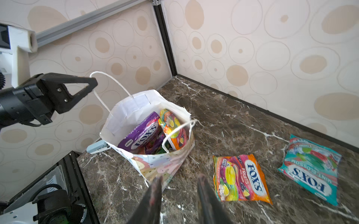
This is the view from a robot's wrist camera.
fingertip plane to the orange packet seen at (173, 129): 21.8 centimetres.
the purple packet seen at (142, 132) ahead of fingertips along the gripper's pointing direction: 21.4 centimetres.
the purple packet seen at (142, 132) side-to-side offset from the gripper axis: Left: 9.6 centimetres.
sideways alignment to the orange packet seen at (173, 129): Left: 1.3 centimetres.
